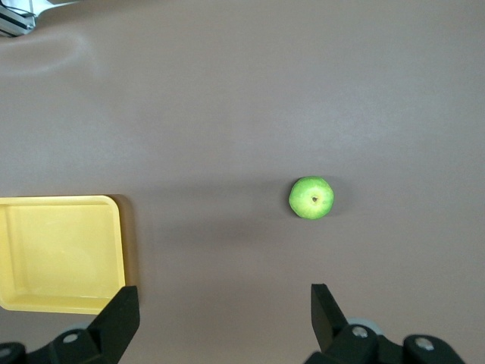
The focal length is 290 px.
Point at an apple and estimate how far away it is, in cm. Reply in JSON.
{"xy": [311, 199], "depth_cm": 49.6}
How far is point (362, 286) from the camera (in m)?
0.56
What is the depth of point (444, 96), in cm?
50.5
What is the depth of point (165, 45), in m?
0.58
